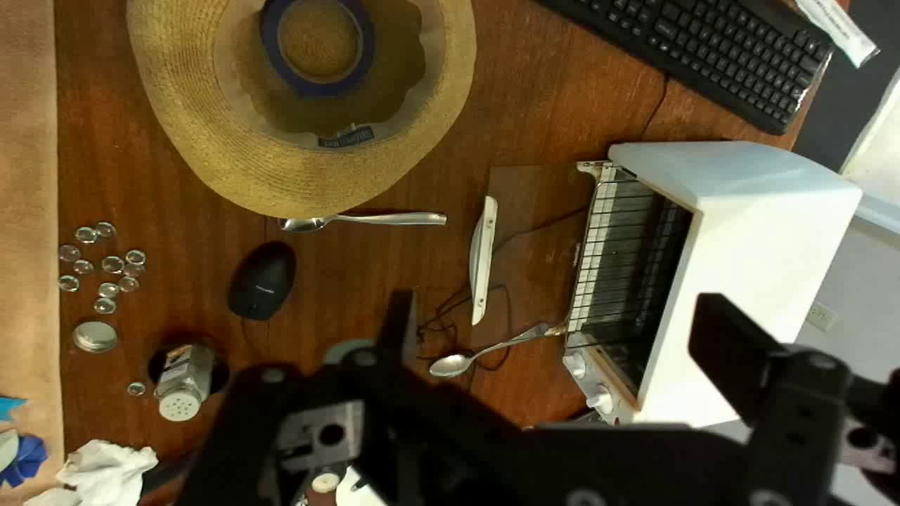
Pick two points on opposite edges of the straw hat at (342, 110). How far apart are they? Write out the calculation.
Real size ~ 27.0 cm
Endpoints: (153, 110), (461, 110)
Size in pixels = 461 - 153 = 308 px
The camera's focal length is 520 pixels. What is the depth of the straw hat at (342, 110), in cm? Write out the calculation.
Depth = focal length * real size / size in pixels = 520 * 27.0 / 308 = 45.6 cm
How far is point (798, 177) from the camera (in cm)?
63.7
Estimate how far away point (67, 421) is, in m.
0.657
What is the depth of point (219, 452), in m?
0.086
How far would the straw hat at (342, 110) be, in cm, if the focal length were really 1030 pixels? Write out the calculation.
Depth = focal length * real size / size in pixels = 1030 * 27.0 / 308 = 90.3 cm
